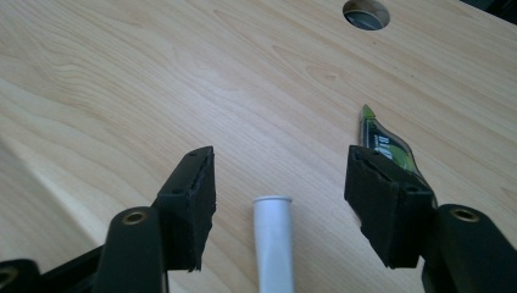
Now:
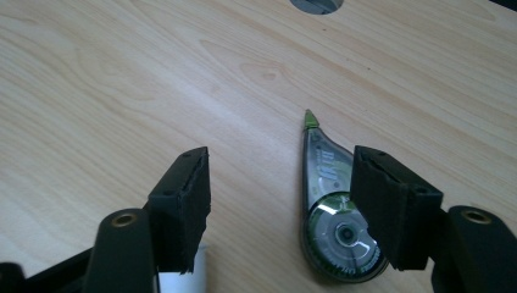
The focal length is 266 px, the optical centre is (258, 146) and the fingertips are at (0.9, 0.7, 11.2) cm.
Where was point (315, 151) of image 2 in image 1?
[373, 137]
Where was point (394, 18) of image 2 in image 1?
[433, 36]
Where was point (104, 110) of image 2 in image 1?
[199, 96]
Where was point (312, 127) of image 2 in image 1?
[369, 118]
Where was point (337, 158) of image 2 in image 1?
[391, 142]
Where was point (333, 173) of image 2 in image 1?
[389, 154]
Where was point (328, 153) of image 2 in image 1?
[384, 138]
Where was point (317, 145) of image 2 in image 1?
[375, 132]
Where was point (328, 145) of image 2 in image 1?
[384, 133]
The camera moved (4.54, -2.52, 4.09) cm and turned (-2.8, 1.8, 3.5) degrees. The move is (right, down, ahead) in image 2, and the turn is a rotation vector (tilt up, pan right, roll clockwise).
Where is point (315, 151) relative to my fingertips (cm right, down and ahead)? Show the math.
Match in image 1: (373, 137)
Lens distortion: small
Without the rotation = (373, 137) rotated by (2.8, -1.8, -3.5) degrees = (362, 117)
Shift in x = 362 - 315 = 47 px
Pixels from centre = 362 - 258 = 104 px
Depth = (focal length * move right - pixels from centre * move ahead) / shift = (266 * 4.54 - 104 * 4.09) / 47 = (1207.64 - 425.36) / 47 = 782.28 / 47 = 16.6 cm
Right of the camera = (x - centre x) * depth / focal length = (315 - 258) * 16.6 / 266 = 3.6 cm
Down from the camera = (y - centre y) * depth / focal length = (151 - 146) * 16.6 / 266 = 0.3 cm
From the fingertips = (right, down, depth) - fingertips = (3.6, 0.3, 16.6) - (0.9, 0.7, 11.2) = (2.7, -0.4, 5.4) cm
Would the fingertips close on that exact spot? no
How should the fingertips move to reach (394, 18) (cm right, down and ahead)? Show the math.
Match in image 1: (433, 36)
Lens distortion: small
Without the rotation = (433, 36) rotated by (2.8, -1.8, -3.5) degrees = (418, 12)
Shift in x = 418 - 394 = 24 px
Pixels from centre = 418 - 258 = 160 px
Depth = (focal length * move right - pixels from centre * move ahead) / shift = (266 * 4.54 - 160 * 4.09) / 24 = (1207.64 - 654.4) / 24 = 553.24 / 24 = 23.1 cm
Right of the camera = (x - centre x) * depth / focal length = (394 - 258) * 23.1 / 266 = 11.8 cm
Down from the camera = (y - centre y) * depth / focal length = (18 - 146) * 23.1 / 266 = -11.1 cm
From the fingertips = (right, down, depth) - fingertips = (11.8, -11.1, 23.1) - (0.9, 0.7, 11.2) = (10.9, -11.8, 11.9) cm
Would the fingertips close on that exact spot? no
